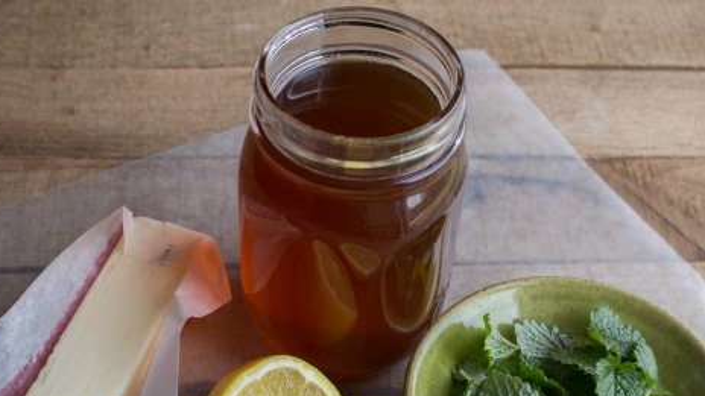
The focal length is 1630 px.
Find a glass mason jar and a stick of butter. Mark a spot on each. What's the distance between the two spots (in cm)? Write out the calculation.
Glass mason jar: at (351, 187), depth ≈ 54.8 cm
Stick of butter: at (90, 386), depth ≈ 58.1 cm
Offset across the image ≈ 11.5 cm
Depth offset = 58.1 - 54.8 = 3.3 cm
Distance = √(offset across the image² + depth offset²) = √(11.5² + 3.3²) = 12.0 cm
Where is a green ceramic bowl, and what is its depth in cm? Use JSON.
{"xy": [572, 314], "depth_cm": 61.9}
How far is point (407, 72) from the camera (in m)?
0.585
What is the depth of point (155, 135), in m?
0.704
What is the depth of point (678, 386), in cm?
60.7
